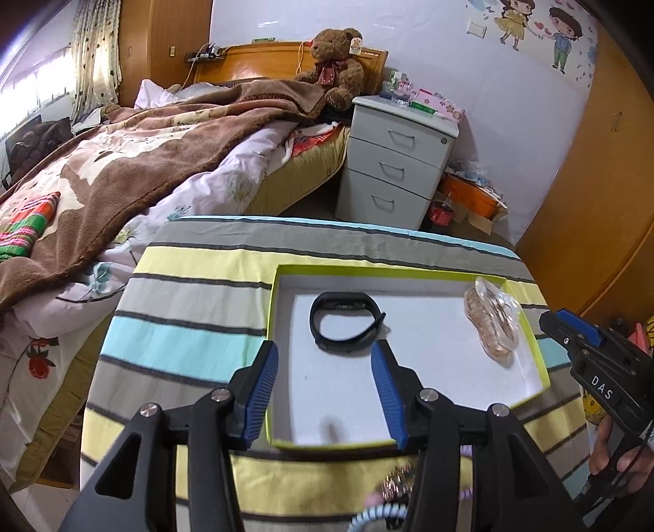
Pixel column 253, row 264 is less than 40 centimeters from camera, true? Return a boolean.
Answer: True
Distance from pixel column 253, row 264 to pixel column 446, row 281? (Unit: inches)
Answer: My estimate is 8.2 inches.
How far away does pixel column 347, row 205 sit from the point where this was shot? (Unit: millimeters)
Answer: About 1066 millimeters.
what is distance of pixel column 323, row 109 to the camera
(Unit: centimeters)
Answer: Its depth is about 85.2 centimeters.
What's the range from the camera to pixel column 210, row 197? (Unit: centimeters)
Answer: 43.6 centimeters from the camera.
